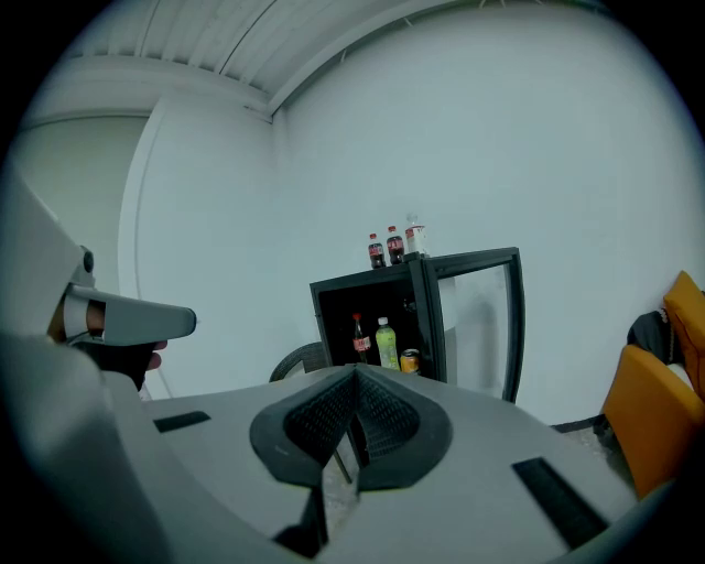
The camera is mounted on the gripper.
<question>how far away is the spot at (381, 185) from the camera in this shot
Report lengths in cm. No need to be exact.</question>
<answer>~75 cm</answer>
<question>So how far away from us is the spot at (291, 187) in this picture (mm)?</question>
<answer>~1126 mm</answer>
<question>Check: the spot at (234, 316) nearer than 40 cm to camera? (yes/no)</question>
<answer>no</answer>
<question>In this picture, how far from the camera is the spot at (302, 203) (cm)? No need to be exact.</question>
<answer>~108 cm</answer>
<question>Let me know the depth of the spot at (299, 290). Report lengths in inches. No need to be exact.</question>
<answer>~46 in</answer>
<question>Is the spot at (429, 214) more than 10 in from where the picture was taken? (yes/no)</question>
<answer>yes</answer>
